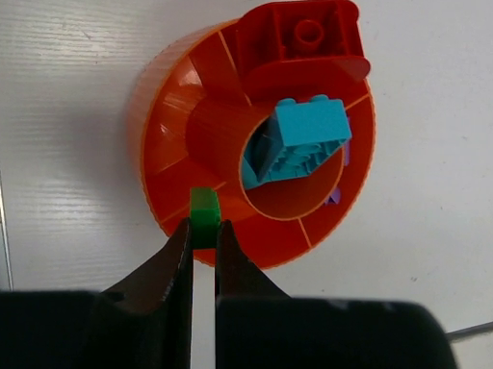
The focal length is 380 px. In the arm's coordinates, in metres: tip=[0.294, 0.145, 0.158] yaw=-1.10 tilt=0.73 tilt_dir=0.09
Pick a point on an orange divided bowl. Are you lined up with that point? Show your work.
Orange divided bowl: at (193, 118)
Spot straight below the gripper: (172, 184)
Gap right in the image ≈ 0.021 m
Gap up in the image ≈ 0.037 m
Image right, in the arm's axes = (cos(yaw), sin(yaw)) = (cos(-1.10), sin(-1.10)) = (0.454, -0.891)
Image up, in the arm's axes = (-sin(yaw), cos(yaw)) = (0.891, 0.454)
Move = gap right × image right + gap up × image up = 0.021 × (0.454, -0.891) + 0.037 × (0.891, 0.454) = (0.043, -0.002) m
Goal = tip + move = (0.294, 0.145) + (0.043, -0.002) = (0.337, 0.143) m
Distance to move = √(0.043² + (-0.002)²) = 0.043 m
Lined up (within 0.02 m)? 0.043 ≥ 0.02, so no
